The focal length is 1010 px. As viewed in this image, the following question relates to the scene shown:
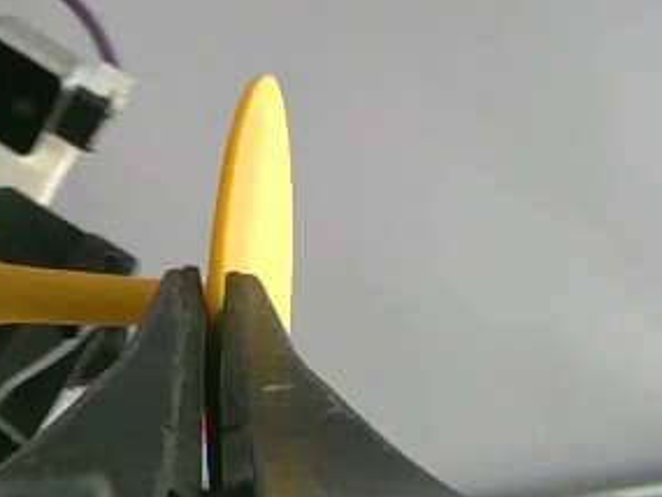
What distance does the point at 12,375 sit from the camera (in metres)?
0.308

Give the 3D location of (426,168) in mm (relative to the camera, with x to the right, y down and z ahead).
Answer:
(82, -73, 907)

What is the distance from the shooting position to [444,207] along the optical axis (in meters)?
0.917

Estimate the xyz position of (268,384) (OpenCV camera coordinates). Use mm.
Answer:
(-6, 13, 96)

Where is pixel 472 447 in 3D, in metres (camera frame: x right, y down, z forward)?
(0.127, 0.181, 0.967)

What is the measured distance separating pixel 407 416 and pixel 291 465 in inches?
35.09

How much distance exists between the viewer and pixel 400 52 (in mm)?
883

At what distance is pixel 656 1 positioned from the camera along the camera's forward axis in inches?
35.35

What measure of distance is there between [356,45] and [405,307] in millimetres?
242

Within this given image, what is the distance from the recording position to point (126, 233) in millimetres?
888

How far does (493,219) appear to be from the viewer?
92.4cm

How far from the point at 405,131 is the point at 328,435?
2.706 feet

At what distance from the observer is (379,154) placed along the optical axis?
2.952ft

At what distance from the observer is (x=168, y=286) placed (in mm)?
126

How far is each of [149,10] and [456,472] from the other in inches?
20.04

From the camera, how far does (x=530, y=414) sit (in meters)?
0.966

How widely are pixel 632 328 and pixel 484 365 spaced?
0.140 metres
